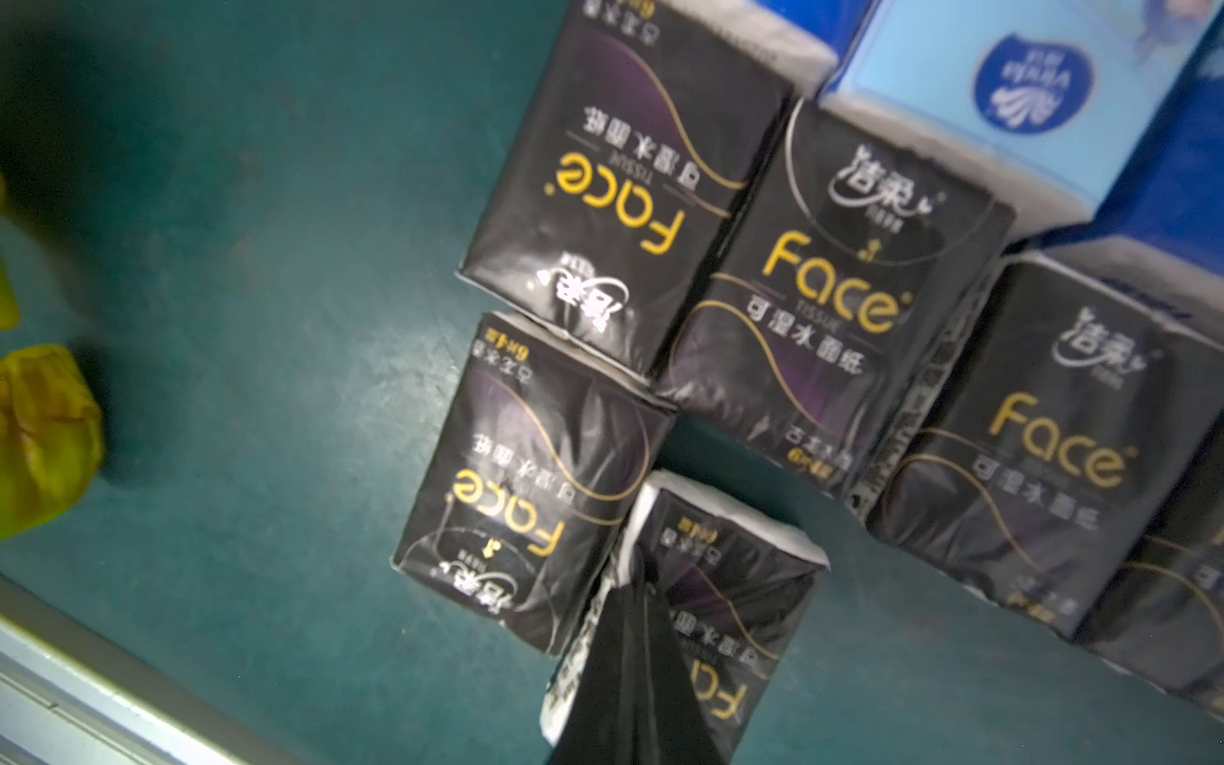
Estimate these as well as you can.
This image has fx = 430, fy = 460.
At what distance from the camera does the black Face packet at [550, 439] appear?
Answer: 9 cm.
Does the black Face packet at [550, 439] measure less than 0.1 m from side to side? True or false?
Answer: True.
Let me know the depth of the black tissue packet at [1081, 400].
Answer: 8 cm.
